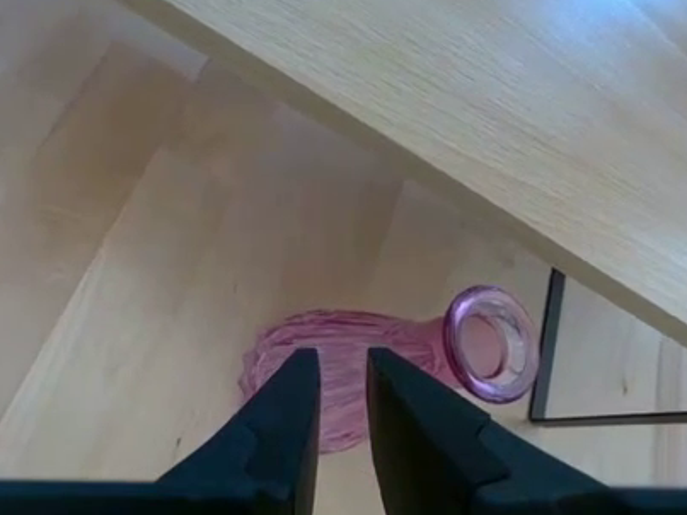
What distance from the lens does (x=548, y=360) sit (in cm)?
37.2

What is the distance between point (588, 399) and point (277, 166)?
257 mm

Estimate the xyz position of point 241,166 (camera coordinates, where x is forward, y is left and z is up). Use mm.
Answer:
(306, 58, 51)

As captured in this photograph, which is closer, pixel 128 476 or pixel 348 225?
pixel 128 476

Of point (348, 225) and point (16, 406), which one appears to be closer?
point (16, 406)

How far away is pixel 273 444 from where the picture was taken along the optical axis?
0.065 meters

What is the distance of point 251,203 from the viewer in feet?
0.991

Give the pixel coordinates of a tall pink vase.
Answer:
(326, 362)

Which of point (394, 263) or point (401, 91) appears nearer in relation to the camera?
point (401, 91)

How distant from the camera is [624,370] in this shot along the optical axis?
0.405m

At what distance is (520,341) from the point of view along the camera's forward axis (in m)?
0.170

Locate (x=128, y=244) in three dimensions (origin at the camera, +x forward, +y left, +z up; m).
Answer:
(0.263, 0.106, 0.006)

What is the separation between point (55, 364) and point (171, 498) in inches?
9.18

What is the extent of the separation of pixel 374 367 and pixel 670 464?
1.302 ft

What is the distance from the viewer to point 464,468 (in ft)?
0.205

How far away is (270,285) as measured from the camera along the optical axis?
0.293 meters

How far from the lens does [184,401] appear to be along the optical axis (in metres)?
0.255

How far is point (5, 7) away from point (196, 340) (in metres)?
0.196
